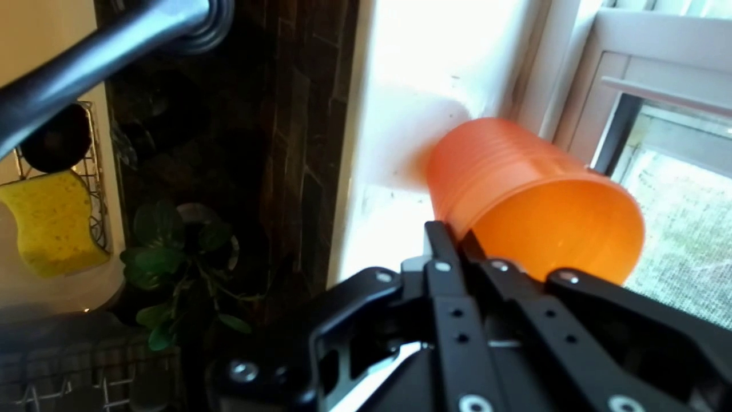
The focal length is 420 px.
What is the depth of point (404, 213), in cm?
23.4
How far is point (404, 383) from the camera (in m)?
0.085
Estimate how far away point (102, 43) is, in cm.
14.5
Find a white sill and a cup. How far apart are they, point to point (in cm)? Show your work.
White sill: pixel (394, 212), depth ≈ 23.1 cm
Cup: pixel (486, 151), depth ≈ 17.6 cm
Difference in the image plane ≈ 4.4 cm
Depth difference = 23.1 - 17.6 = 5.5 cm
Straight-line distance = √(difference in the image plane² + depth difference²) = √(4.4² + 5.5²) = 7.0 cm
